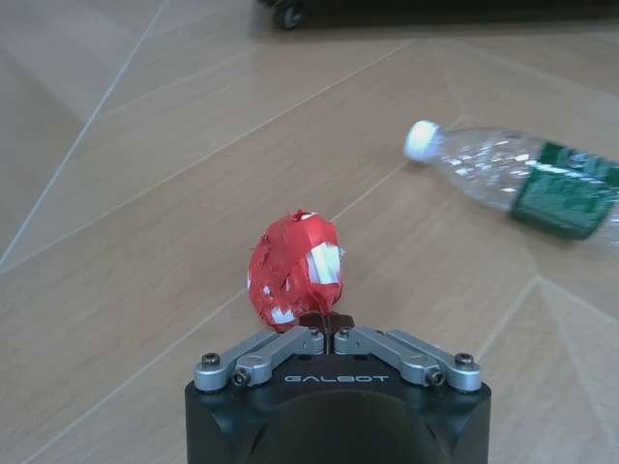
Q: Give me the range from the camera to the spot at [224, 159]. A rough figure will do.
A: About 36 cm.
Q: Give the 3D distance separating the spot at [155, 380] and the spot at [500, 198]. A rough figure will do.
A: It's about 27 cm.
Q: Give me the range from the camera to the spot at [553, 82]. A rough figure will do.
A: I'd say 43 cm.
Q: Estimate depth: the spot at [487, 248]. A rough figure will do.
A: Looks like 29 cm.
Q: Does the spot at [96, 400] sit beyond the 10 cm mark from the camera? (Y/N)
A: Y
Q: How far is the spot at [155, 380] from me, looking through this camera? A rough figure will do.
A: 23 cm, roughly.
